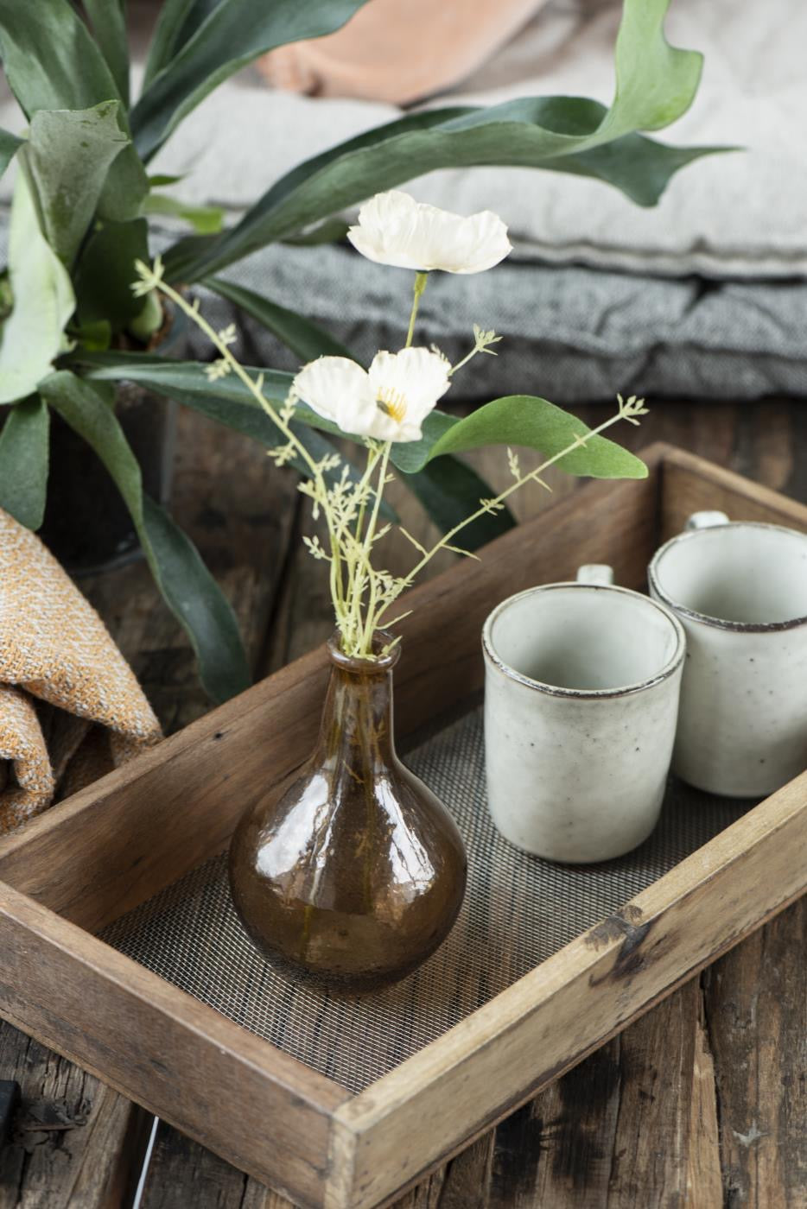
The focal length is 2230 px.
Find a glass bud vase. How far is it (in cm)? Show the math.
Location: (348, 849)
Opposite edges: (339, 987), (384, 636)
Apparent size = sqrt((384 - 339)^2 + (987 - 636)^2) = 354 px
Actual size ≈ 13.5 cm
Depth = focal length * actual size / apparent size = 2230 * 13.5 / 354 = 85.0 cm
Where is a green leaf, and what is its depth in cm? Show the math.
Location: (160, 541)
Opposite edges: (63, 370), (242, 689)
Apparent size = sqrt((242 - 63)^2 + (689 - 370)^2) = 366 px
Actual size ≈ 17.0 cm
Depth = focal length * actual size / apparent size = 2230 * 17.0 / 366 = 103.6 cm
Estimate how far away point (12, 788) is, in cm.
93.7
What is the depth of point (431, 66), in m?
1.508
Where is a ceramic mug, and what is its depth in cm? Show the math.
Location: (580, 716)
Opposite edges: (570, 861), (589, 566)
Apparent size = sqrt((589 - 570)^2 + (861 - 566)^2) = 296 px
Actual size ≈ 12.4 cm
Depth = focal length * actual size / apparent size = 2230 * 12.4 / 296 = 93.4 cm
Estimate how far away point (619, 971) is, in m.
0.829
